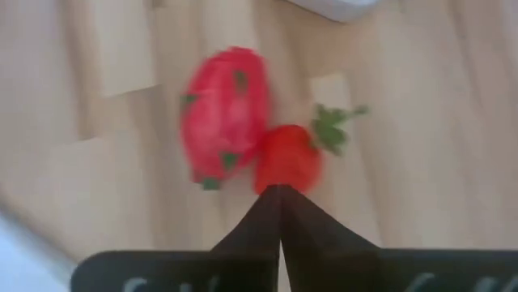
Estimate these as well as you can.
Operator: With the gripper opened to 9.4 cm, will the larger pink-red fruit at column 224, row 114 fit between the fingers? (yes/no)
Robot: Yes
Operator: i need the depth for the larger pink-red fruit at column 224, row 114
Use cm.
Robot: 12.4 cm from the camera.
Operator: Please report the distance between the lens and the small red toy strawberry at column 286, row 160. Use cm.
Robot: 13.1 cm, roughly.
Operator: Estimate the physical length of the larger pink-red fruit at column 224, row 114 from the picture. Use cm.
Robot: close to 6.4 cm
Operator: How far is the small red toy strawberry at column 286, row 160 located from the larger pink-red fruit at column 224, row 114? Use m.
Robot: Straight line: 0.037 m.
